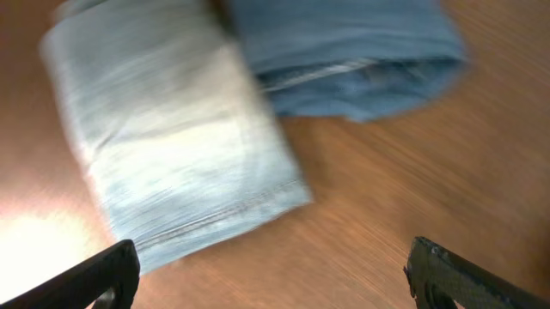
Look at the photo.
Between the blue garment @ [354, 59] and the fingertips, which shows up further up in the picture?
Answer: the blue garment @ [354, 59]
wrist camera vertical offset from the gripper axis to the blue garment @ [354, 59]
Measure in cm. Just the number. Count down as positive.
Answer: -4.1
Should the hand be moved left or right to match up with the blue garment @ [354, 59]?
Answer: right
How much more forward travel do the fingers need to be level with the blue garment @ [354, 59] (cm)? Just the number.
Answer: 17.6
